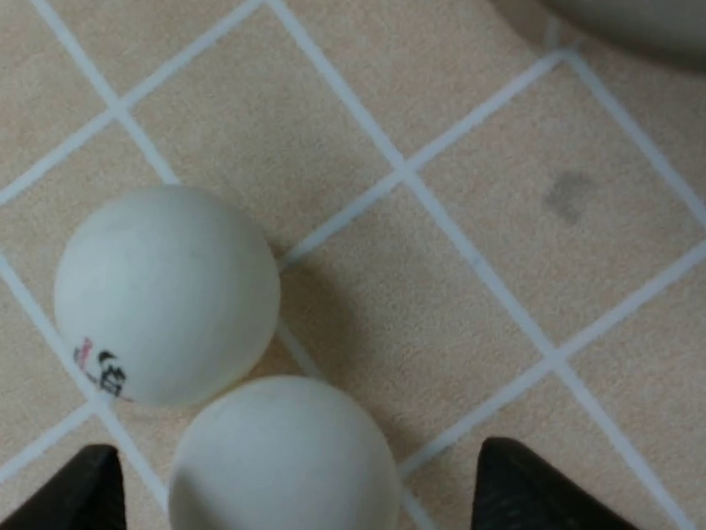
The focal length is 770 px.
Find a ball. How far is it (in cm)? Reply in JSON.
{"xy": [283, 481], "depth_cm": 11.9}
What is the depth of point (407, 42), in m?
0.159
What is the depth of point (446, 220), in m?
0.156
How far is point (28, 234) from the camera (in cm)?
16.4
